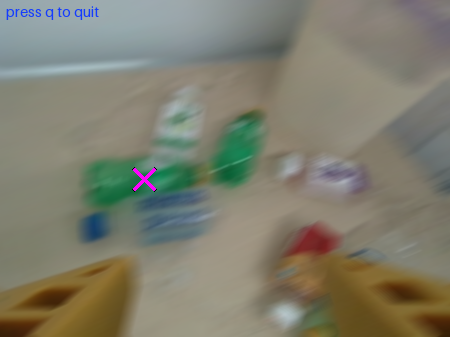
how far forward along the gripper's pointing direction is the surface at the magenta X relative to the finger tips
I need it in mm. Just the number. 232
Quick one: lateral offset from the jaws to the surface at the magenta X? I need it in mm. left by 100
